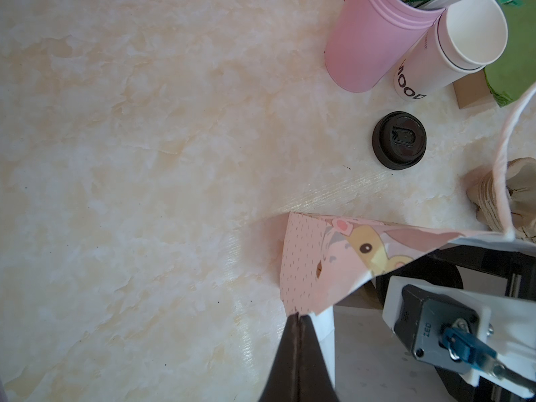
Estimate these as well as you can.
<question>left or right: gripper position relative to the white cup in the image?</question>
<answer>Left.</answer>
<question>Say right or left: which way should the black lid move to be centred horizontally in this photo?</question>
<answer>Left.</answer>
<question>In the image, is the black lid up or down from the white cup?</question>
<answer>Down.</answer>
